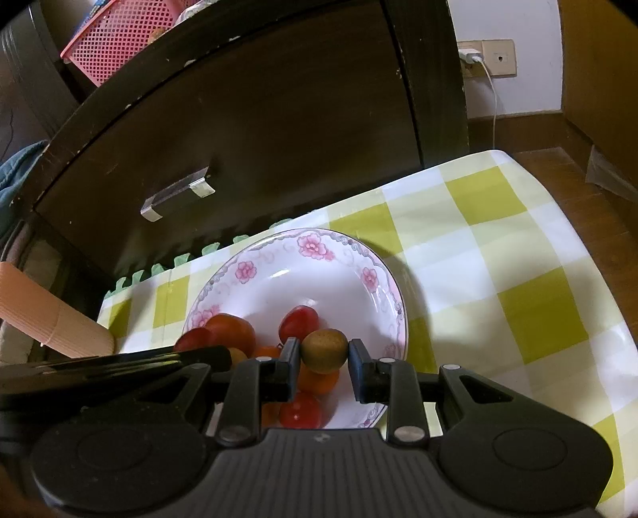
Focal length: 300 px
Q1. Give the depth of point (x=133, y=117) relative to the camera. Reply in plain English.
A1. Somewhere near 19.1 centimeters.

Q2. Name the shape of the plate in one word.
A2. Round

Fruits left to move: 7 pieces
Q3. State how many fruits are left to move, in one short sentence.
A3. There are 7 pieces of fruit left to move.

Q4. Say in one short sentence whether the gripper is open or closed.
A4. The gripper is closed around a brownish round fruit.

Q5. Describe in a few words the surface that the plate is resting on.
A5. A yellow and white checkered cloth

